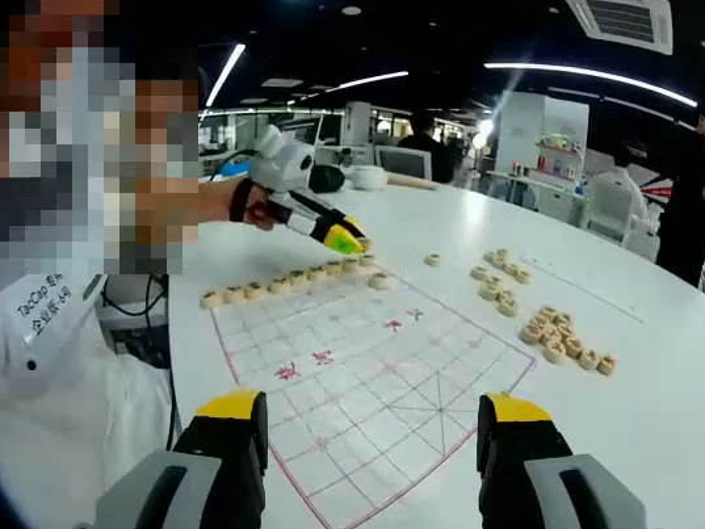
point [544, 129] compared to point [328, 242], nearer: Point [328, 242].
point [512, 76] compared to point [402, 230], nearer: Point [402, 230].
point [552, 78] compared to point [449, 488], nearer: Point [449, 488].
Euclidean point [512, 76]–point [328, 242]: 221 in.
